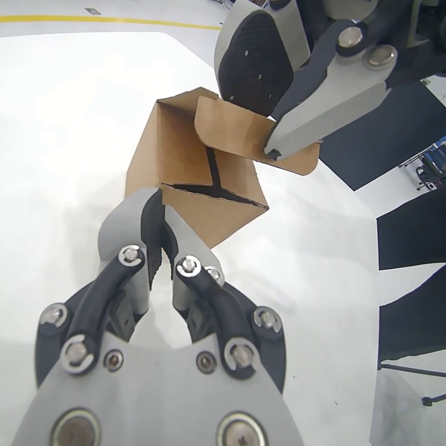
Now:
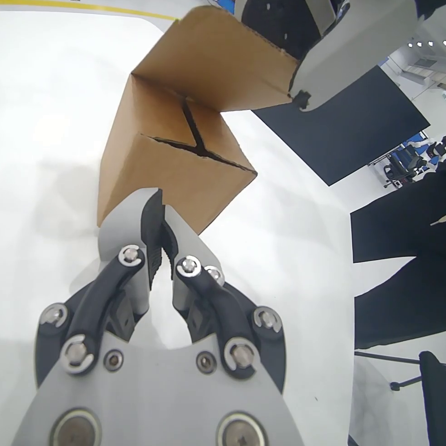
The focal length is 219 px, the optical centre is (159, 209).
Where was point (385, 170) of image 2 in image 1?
[418, 171]
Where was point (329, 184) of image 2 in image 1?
[354, 189]
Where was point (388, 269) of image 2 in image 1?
[422, 277]
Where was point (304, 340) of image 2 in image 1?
[325, 347]
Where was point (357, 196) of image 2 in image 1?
[388, 199]
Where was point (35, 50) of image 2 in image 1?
[65, 72]
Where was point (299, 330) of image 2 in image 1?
[320, 336]
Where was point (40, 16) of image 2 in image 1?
[68, 38]
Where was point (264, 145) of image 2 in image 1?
hidden
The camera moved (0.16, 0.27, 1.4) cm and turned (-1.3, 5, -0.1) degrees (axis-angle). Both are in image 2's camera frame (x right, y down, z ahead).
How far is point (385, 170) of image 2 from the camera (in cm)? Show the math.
Match in image 1: (418, 171)
Lens distortion: too large to triangulate
Depth ≈ 405.8 cm
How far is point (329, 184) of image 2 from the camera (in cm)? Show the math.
Match in image 1: (354, 189)
Lens distortion: too large to triangulate
Depth ≈ 93.2 cm
